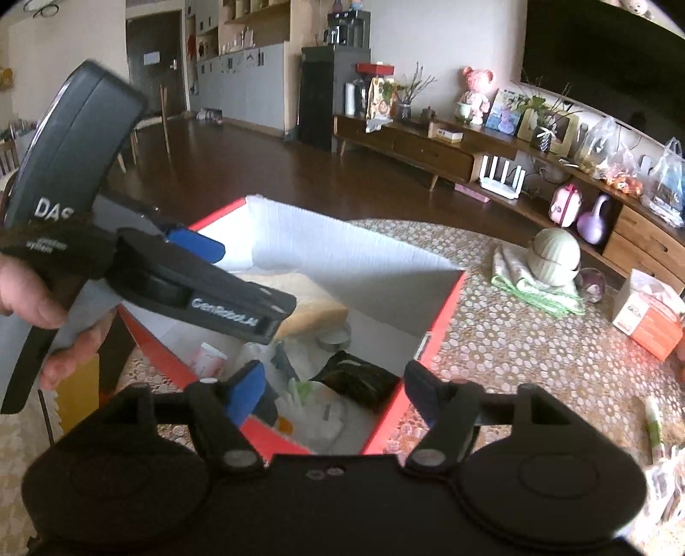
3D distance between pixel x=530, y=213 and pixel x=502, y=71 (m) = 0.91
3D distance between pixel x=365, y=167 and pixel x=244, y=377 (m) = 2.34
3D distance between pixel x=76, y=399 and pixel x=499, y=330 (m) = 0.84
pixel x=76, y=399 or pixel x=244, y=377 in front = pixel x=244, y=377
